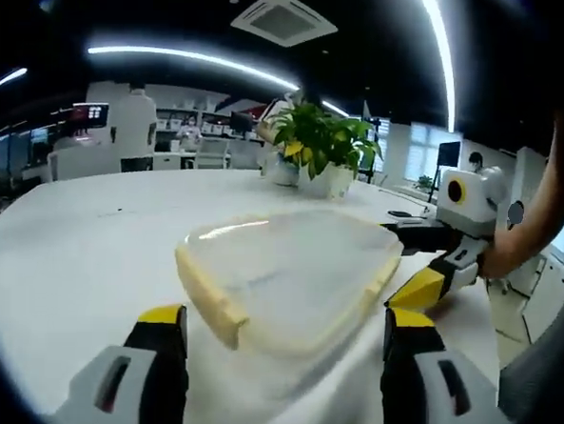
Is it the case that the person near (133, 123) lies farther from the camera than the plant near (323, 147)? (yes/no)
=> Yes.
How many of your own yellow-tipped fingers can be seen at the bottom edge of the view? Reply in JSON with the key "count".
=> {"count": 2}
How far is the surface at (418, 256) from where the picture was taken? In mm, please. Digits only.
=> 305
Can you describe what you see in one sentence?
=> A clear, shallow container with yellowish edges is in front of me at a white table, with a leafy green plant behind it, another gripper device at the right, and people in an office-like room in the background.
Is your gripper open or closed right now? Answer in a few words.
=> It is open.
